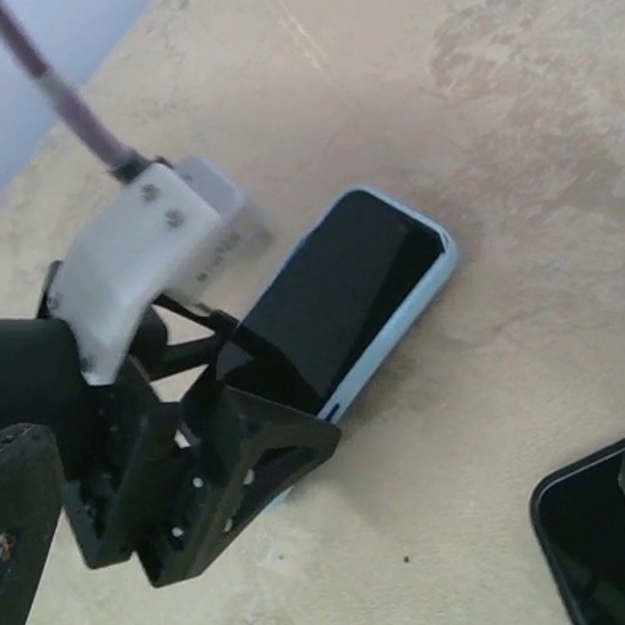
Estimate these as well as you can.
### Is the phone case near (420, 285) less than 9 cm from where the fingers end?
no

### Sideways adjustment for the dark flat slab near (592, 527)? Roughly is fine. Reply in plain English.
Something like 8 cm right.

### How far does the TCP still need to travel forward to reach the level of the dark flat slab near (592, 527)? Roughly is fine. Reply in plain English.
Roughly 7 cm.

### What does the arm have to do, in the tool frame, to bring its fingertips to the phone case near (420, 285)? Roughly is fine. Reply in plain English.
It's 3 cm right, 6 cm down and 17 cm forward in the gripper's frame.

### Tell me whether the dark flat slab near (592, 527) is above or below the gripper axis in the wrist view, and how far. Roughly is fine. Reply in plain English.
Approximately 10 cm down.

